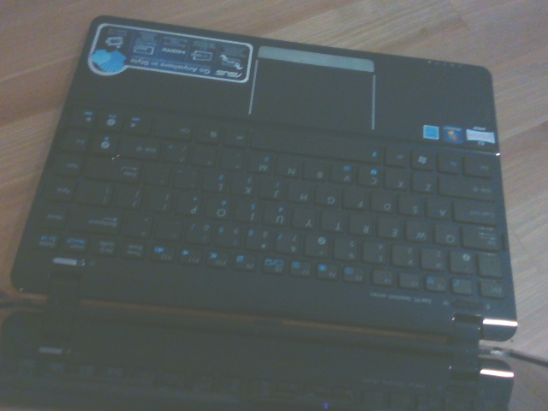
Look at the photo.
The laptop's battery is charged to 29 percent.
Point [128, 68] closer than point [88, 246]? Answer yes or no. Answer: no
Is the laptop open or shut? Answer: It is open
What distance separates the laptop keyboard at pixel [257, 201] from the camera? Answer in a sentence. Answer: Along the camera's viewing axis, the laptop keyboard at pixel [257, 201] is 33.1 centimetres out.
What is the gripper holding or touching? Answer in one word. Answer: Nothing
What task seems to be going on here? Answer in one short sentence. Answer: No clear task is under way; a laptop is just resting on a wooden surface.
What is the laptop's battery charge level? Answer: 29 percent
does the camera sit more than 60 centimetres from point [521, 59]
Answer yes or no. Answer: no
